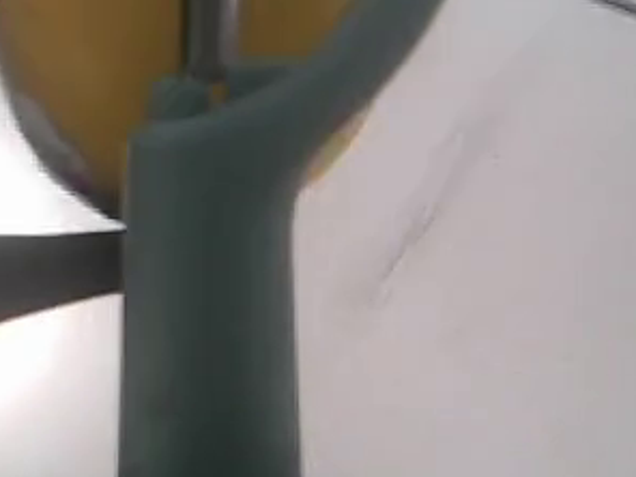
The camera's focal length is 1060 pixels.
Please tell me whether the surface at (188, 441) or the surface at (531, 18) is farther from the camera.
=> the surface at (531, 18)
What is the distance between the camera and the surface at (632, 121)? In centimetres, please.
=> 35.8 centimetres
Give me the depth of the surface at (222, 398). In centimetres, please.
=> 10.5 centimetres
Which object has the greater depth, the surface at (594, 450) or the surface at (276, 265)?
=> the surface at (594, 450)
distance from camera to the surface at (258, 417)? In centimetres, please.
=> 10.6 centimetres
How far are the surface at (222, 398) and the surface at (594, 450) from each other? In centimetres, please.
=> 23.2 centimetres
